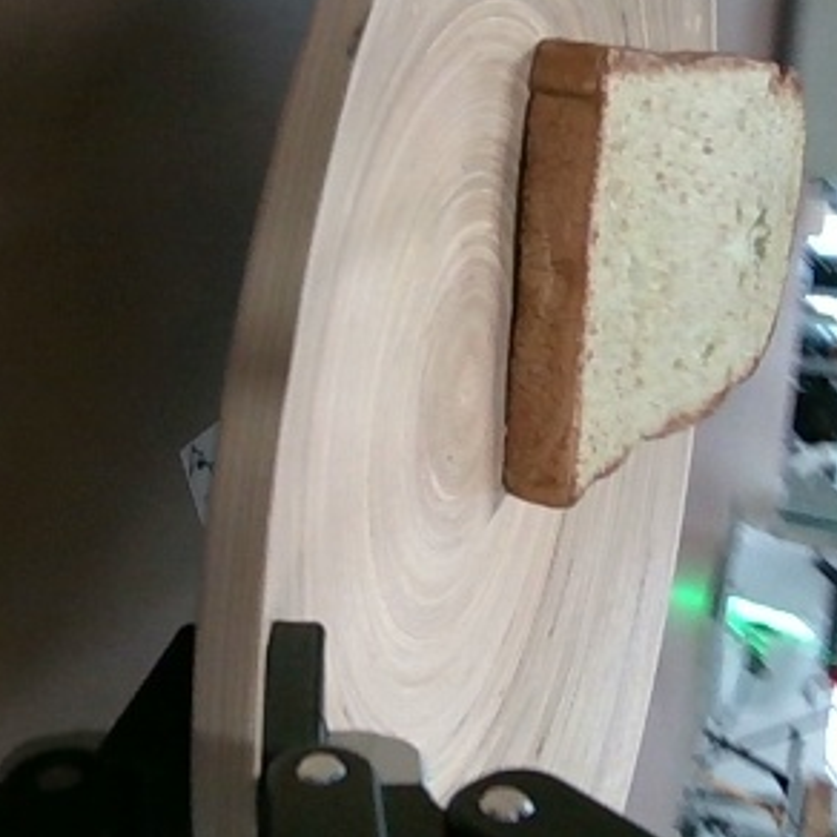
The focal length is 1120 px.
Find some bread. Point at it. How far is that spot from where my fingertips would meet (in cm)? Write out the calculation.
Where the fingertips would meet: pixel (240, 687), depth ≈ 16.4 cm
Bread: pixel (660, 184), depth ≈ 27.4 cm
Forward = object depth - fingertip depth = 27.4 - 16.4 = 11.0 cm
Right of the fingertips ≈ 9.7 cm
Down from the fingertips ≈ -8.3 cm
Straight-line distance = √(forward² + right² + down²) = √(11.0² + 9.7² + (-8.3)²) = 16.9 cm
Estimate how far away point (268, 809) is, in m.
0.110
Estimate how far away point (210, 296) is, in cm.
25.3
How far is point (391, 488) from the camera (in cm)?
22.0
